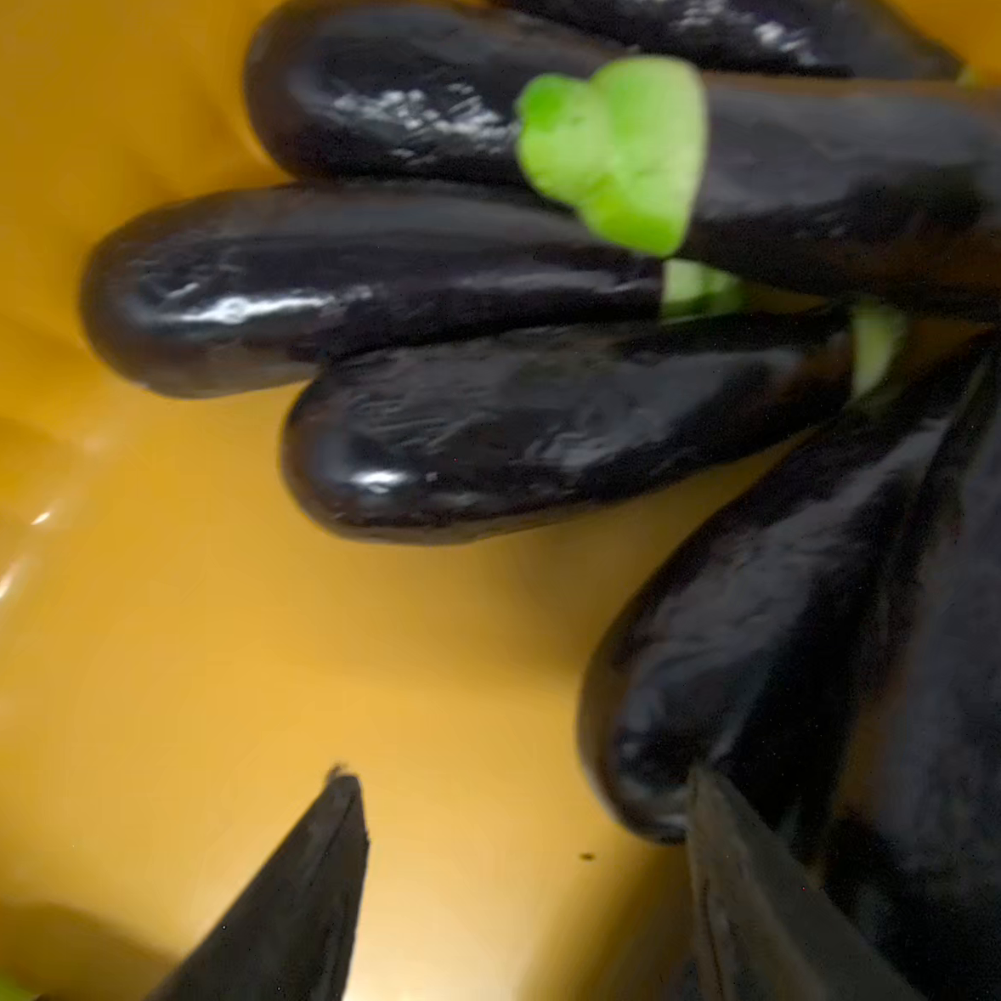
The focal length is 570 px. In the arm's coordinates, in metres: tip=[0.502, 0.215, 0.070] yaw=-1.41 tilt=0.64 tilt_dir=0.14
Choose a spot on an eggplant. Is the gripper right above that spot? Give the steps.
Eggplant: at (704, 669)
Spot straight below the gripper: (510, 740)
Gap right in the image ≈ 0.035 m
Gap up in the image ≈ 0.022 m
Image right, in the arm's axes = (cos(yaw), sin(yaw)) = (cos(-1.41), sin(-1.41)) = (0.160, -0.987)
Image up, in the arm's axes = (-sin(yaw), cos(yaw)) = (0.987, 0.160)
Move = gap right × image right + gap up × image up = 0.035 × (0.160, -0.987) + 0.022 × (0.987, 0.160) = (0.027, -0.031) m
Goal = tip + move = (0.502, 0.215) + (0.027, -0.031) = (0.529, 0.184) m
Length of the move = √(0.027² + (-0.031)²) = 0.041 m
Lined up (within 0.02 m)? 0.041 ≥ 0.02, so no
